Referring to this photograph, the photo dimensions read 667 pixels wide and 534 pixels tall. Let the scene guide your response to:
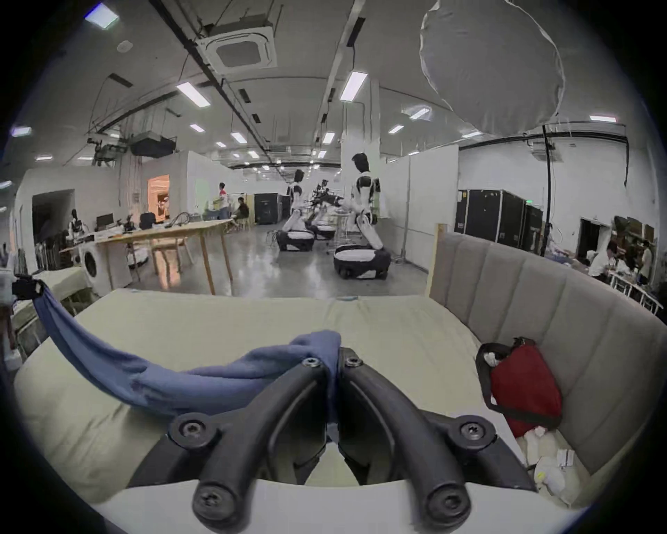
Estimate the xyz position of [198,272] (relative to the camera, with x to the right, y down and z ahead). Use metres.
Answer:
(-1.994, 0.082, 2.481)

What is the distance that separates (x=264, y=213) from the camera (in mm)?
7279

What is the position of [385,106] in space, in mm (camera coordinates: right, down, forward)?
(1881, -5802, 5432)

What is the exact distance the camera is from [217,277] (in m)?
2.324

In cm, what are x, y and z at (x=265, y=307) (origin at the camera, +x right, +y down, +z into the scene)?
(-29.2, 17.5, 80.3)

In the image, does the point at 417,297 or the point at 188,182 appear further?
the point at 188,182

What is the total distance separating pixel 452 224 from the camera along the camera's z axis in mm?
2085

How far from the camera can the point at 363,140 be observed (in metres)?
4.885

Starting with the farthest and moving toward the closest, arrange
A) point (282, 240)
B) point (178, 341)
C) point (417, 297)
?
point (282, 240) → point (417, 297) → point (178, 341)

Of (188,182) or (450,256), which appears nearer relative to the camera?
(450,256)

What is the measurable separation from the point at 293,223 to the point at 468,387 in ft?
11.754

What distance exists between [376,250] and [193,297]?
1988 mm

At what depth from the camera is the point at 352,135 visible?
15.890ft

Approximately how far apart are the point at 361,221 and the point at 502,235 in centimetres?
270.2

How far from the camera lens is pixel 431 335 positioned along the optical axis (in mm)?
616

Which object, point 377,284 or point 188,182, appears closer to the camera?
point 377,284

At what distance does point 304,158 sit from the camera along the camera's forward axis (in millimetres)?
7569

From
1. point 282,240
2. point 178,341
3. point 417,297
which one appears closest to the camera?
point 178,341

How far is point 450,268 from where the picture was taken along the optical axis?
0.754m

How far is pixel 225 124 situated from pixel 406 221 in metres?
7.726

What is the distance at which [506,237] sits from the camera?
2659 millimetres

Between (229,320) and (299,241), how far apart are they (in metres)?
2.918

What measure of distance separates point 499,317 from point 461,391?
271 millimetres
